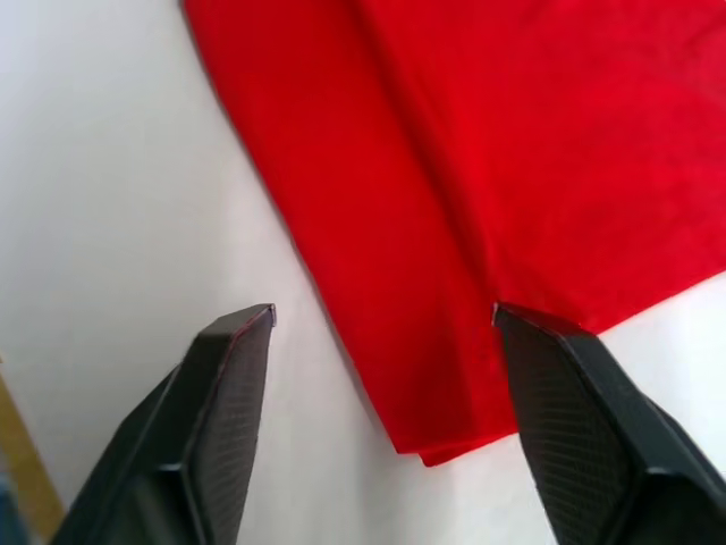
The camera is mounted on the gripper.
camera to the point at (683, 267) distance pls ~0.122 m
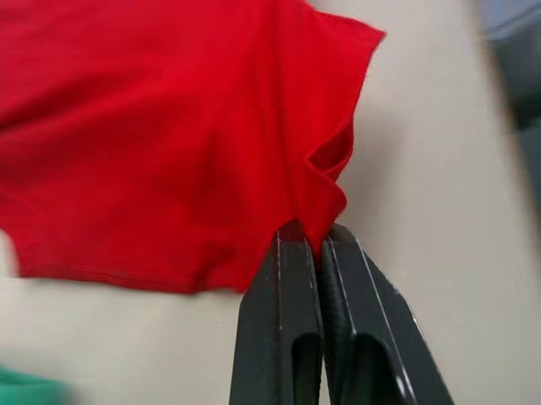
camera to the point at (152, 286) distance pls ~0.146 m
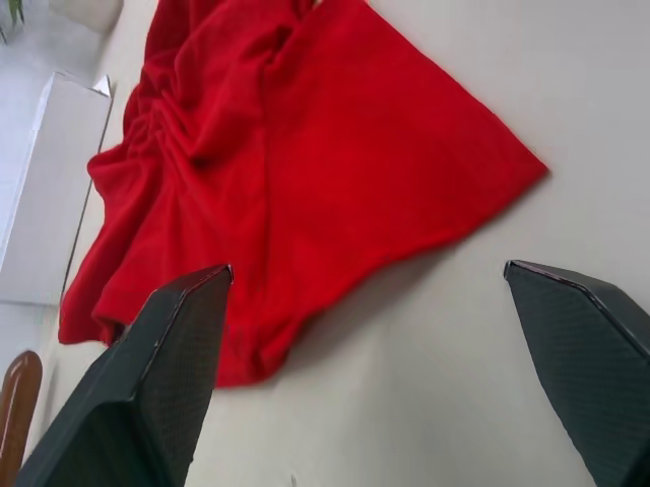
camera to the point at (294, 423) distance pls ~0.137 m
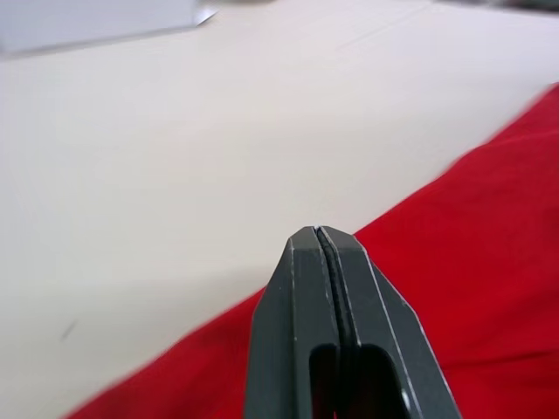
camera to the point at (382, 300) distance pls ~0.064 m
